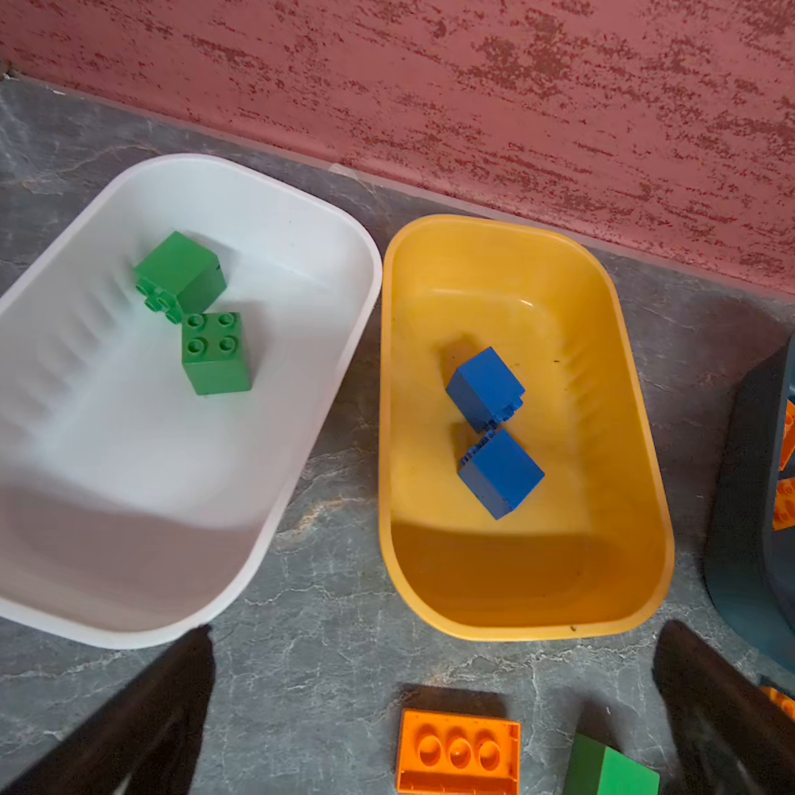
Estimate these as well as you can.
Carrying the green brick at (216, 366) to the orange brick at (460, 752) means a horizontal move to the right in the frame.
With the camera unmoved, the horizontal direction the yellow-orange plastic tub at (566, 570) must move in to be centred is left.
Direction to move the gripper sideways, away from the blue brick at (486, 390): left.
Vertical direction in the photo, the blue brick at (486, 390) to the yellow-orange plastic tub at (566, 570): down.
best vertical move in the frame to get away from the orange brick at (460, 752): up
